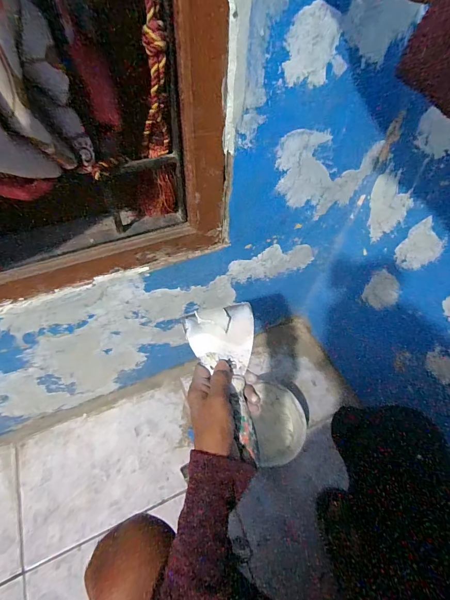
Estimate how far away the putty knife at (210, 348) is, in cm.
38.8
